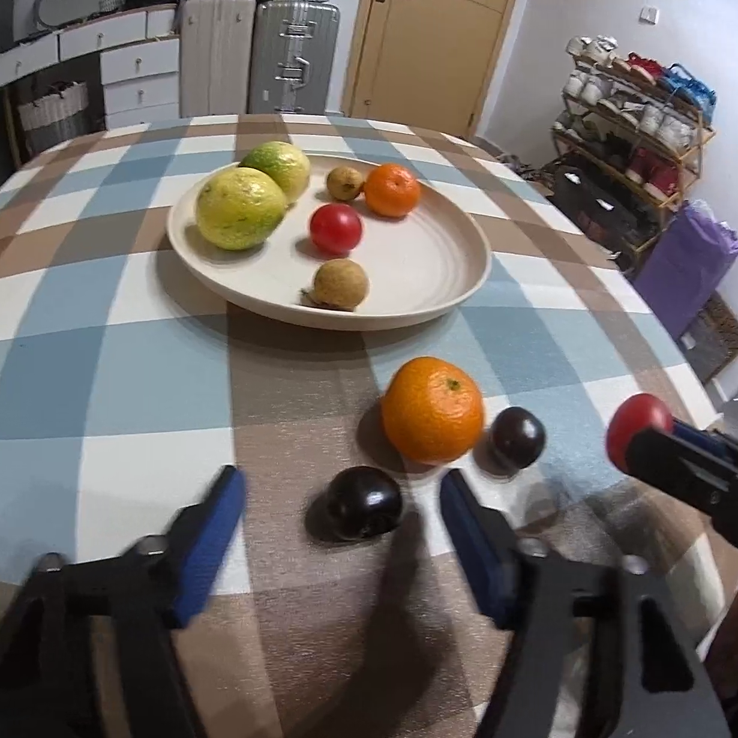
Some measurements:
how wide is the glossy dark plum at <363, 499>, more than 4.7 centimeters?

nope

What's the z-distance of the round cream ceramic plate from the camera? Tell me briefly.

The camera is 22.8 centimeters from the round cream ceramic plate.

